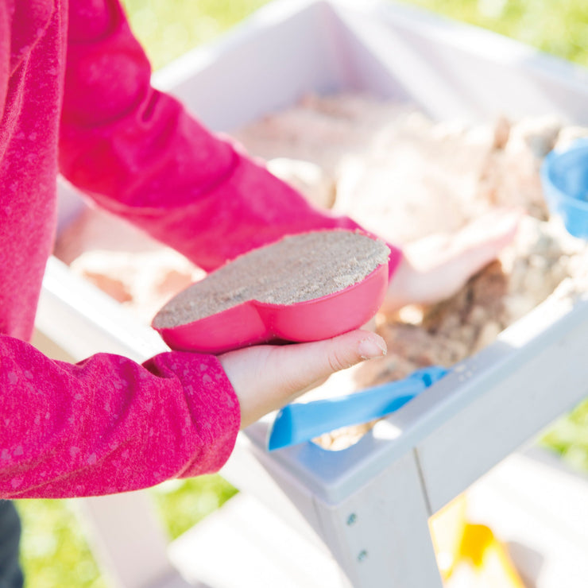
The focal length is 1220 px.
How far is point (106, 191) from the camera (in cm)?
79.6
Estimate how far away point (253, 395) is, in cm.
60.1
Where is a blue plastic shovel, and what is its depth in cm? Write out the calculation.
Location: (347, 408)
Opposite edges: (268, 437), (447, 372)
Size in pixels = sqrt((447 - 268)^2 + (437 - 372)^2) = 190 px
Actual size: about 9.8 cm
Depth = focal length * actual size / size in pixels = 1220 * 9.8 / 190 = 62.9 cm
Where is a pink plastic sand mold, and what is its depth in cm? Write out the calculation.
Location: (282, 319)
Opposite edges: (168, 343), (384, 295)
Size in pixels = sqrt((384 - 168)^2 + (343 - 295)^2) = 221 px
Actual size: about 11.0 cm
Depth = focal length * actual size / size in pixels = 1220 * 11.0 / 221 = 60.7 cm
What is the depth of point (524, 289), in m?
0.784
